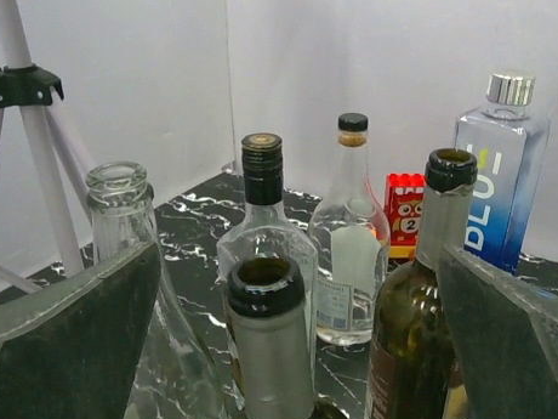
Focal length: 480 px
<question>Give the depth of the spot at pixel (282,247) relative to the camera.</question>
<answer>approx. 14.0 in</answer>
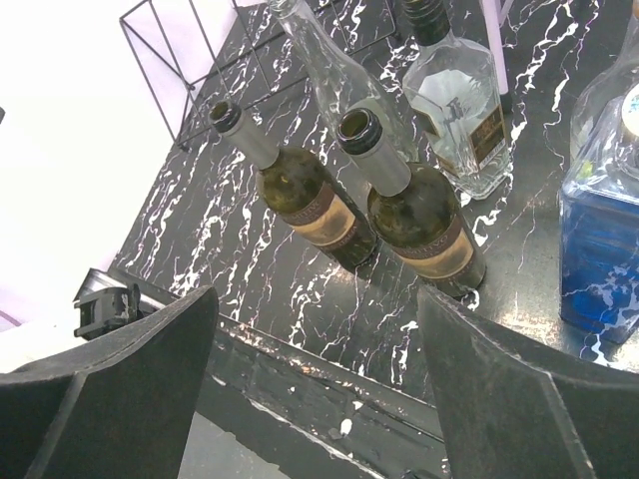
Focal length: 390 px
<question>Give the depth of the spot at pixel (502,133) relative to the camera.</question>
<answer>approx. 16.2 in</answer>
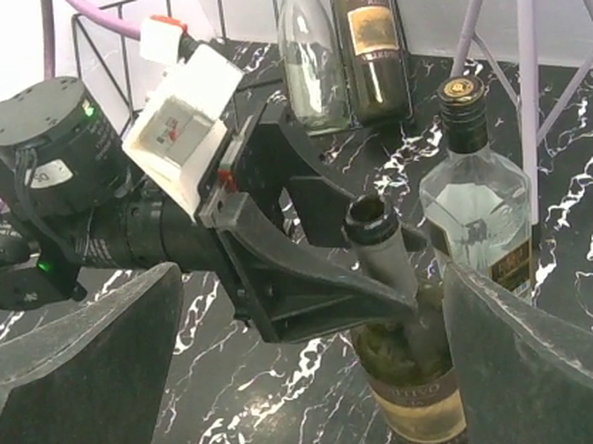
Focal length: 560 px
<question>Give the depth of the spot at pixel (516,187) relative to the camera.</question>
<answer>approx. 15.4 in</answer>
